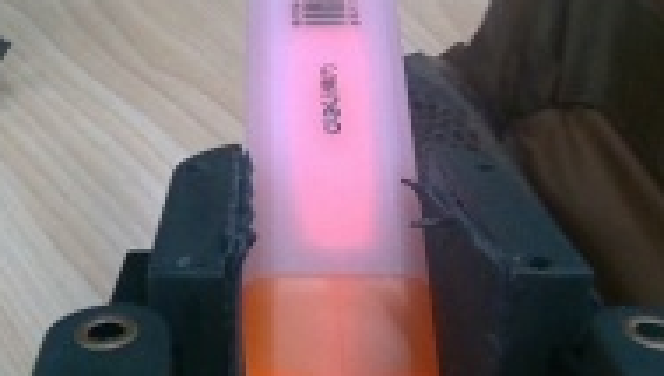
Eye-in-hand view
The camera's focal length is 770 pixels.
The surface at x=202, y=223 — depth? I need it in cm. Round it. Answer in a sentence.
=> The distance between the lens and the surface at x=202, y=223 is 8 centimeters.
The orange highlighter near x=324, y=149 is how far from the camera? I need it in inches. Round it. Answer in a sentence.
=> The range from the camera to the orange highlighter near x=324, y=149 is 4 inches.
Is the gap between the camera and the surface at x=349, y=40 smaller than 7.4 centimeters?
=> No.
